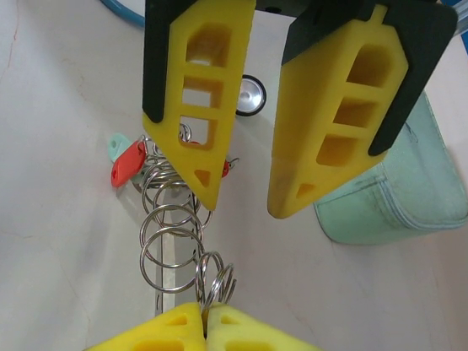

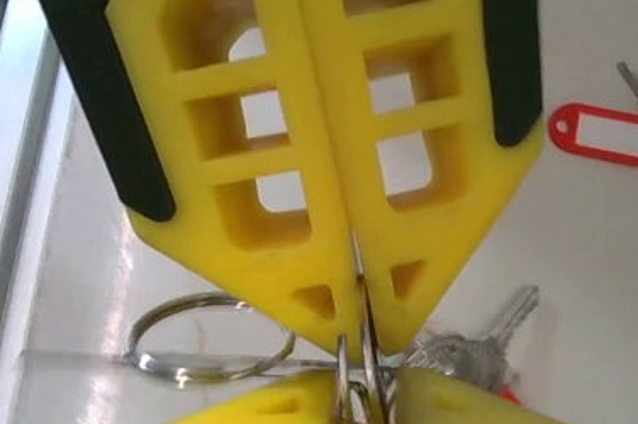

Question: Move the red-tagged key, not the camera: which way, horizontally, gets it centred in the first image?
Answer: right

